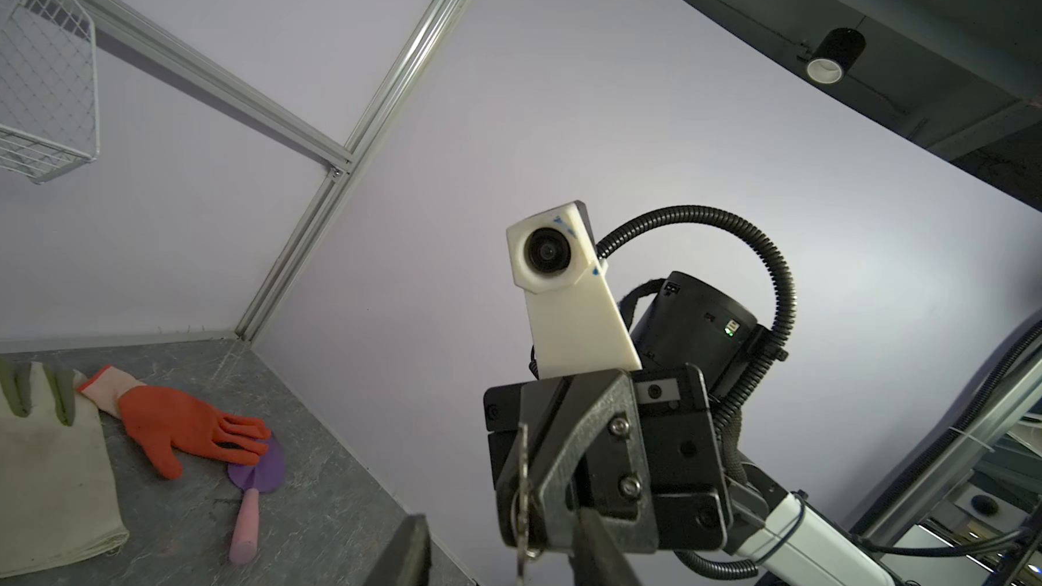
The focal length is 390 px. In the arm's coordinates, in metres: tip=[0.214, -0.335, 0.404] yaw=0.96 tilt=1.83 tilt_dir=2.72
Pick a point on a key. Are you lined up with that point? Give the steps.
Key: pixel (524, 472)
Spot straight below the gripper: below the image
Gap right in the image ~ 0.006 m
Gap up in the image ~ 0.023 m
Image right, in the arm's axes = (cos(yaw), sin(yaw)) = (cos(0.96), sin(0.96)) = (0.574, 0.819)
Image up, in the arm's axes = (-sin(yaw), cos(yaw)) = (-0.819, 0.574)
Move = gap right * image right + gap up * image up = 0.006 * (0.574, 0.819) + 0.023 * (-0.819, 0.574) = (-0.015, 0.018) m
Target = tip + move = (0.214, -0.335) + (-0.015, 0.018) = (0.199, -0.317) m
Distance to move = sqrt((-0.015)**2 + 0.018**2) = 0.023 m
Lined up (within 0.02 m)? 0.023 >= 0.02, so no
